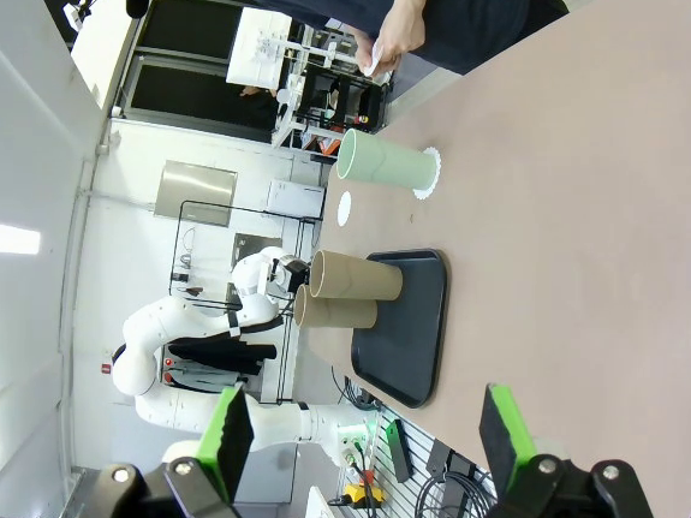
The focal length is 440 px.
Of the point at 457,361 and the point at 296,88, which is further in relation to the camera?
the point at 296,88

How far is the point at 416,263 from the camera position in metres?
0.759

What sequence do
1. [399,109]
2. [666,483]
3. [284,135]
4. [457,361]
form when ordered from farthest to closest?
[284,135] → [399,109] → [457,361] → [666,483]

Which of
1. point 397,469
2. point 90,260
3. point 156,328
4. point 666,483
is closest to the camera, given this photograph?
point 666,483

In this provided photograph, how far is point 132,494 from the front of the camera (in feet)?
0.256

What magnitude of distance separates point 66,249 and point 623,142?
447.5 cm

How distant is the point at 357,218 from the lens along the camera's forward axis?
107.5 centimetres

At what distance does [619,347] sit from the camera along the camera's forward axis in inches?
13.85

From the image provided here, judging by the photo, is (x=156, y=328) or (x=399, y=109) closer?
(x=156, y=328)

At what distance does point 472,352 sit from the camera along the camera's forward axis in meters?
0.571

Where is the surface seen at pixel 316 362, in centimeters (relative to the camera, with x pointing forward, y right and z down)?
(410.6, -28.1, 100.4)

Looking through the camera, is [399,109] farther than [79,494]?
No

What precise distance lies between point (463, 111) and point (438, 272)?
274mm

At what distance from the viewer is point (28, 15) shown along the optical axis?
1.898m

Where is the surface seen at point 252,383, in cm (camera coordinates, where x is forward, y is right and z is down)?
(452.3, -101.7, 136.8)

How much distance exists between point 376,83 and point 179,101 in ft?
7.871

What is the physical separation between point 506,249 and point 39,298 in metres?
3.902

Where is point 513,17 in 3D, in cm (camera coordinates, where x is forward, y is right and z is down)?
(76.4, 35.4, -51.3)

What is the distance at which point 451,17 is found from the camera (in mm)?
767

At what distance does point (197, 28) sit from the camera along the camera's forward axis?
4.452m

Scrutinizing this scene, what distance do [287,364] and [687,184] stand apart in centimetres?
463.5

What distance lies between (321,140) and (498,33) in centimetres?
307.8

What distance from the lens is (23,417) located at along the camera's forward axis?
276.2cm
